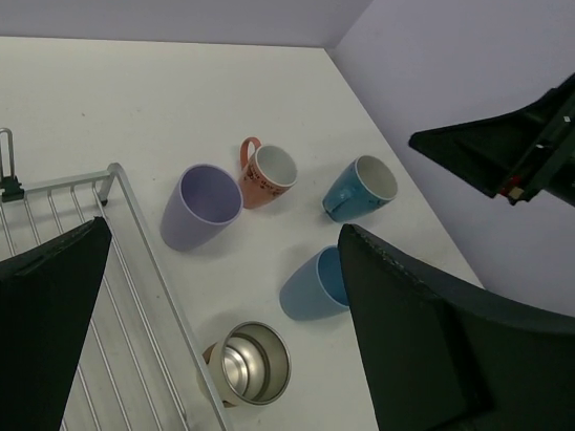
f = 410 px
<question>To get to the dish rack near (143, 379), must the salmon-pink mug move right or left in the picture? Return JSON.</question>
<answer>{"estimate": "left"}</answer>
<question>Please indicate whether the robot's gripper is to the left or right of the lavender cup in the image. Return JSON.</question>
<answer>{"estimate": "right"}</answer>
